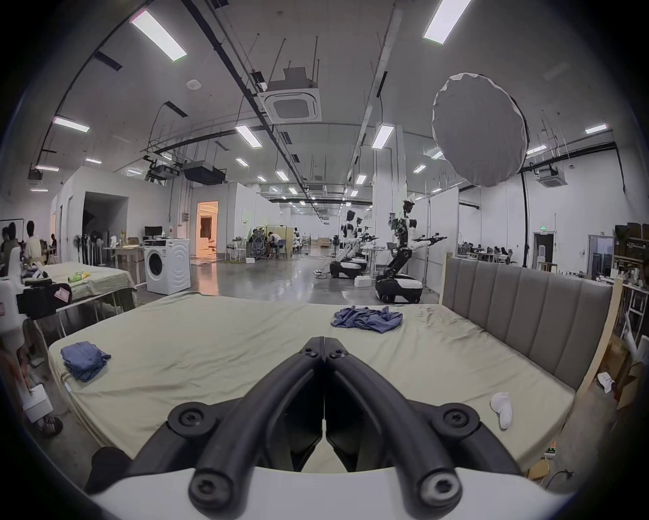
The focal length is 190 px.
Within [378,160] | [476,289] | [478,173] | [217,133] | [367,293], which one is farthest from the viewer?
[378,160]

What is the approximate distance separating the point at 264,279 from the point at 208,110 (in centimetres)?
596.0

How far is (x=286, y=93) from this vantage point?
2340mm

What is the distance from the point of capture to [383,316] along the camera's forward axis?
3.063 ft

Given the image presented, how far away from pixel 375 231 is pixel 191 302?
598.5 centimetres

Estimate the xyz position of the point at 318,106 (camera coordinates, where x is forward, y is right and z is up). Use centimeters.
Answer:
(273.4, -10.4, 274.0)

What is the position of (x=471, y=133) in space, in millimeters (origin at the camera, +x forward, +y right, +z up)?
(882, 1017, 876)

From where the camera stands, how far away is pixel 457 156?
1.118 metres

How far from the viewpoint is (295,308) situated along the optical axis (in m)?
1.121

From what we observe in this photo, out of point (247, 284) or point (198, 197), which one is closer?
point (247, 284)

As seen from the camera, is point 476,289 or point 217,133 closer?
point 476,289

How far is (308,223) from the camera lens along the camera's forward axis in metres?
8.291

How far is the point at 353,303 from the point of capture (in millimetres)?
2722

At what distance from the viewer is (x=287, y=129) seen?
6.412 meters

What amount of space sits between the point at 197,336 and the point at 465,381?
101.5cm

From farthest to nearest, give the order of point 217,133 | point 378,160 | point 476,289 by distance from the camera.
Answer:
1. point 378,160
2. point 217,133
3. point 476,289

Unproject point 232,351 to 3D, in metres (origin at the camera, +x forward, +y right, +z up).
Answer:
(0.601, -0.336, -0.332)

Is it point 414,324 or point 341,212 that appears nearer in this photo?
point 414,324

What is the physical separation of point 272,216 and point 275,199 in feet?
2.561

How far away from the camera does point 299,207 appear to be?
326.02 inches

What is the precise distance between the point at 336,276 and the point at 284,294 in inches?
63.50

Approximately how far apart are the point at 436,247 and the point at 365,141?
5657 millimetres

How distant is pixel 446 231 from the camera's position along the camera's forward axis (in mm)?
2686
